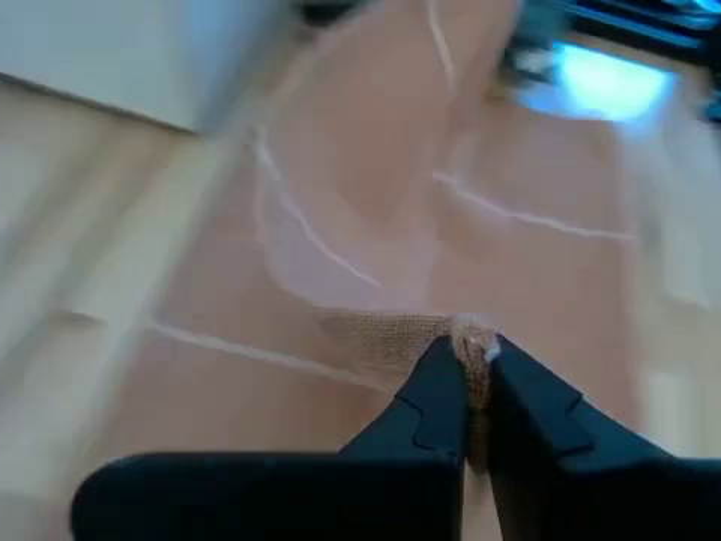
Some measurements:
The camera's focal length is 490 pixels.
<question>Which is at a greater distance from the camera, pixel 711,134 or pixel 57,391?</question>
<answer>pixel 711,134</answer>
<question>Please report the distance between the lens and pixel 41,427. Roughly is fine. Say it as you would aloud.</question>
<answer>two hundred eighty-nine millimetres</answer>
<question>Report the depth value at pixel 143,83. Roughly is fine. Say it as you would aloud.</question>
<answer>three hundred seventy-nine millimetres</answer>
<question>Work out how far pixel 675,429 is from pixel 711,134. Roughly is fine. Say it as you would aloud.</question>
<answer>three hundred seventy-one millimetres</answer>
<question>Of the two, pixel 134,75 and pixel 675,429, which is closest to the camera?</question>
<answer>pixel 675,429</answer>
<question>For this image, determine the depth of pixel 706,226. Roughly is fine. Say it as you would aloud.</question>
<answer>four hundred twenty-eight millimetres</answer>
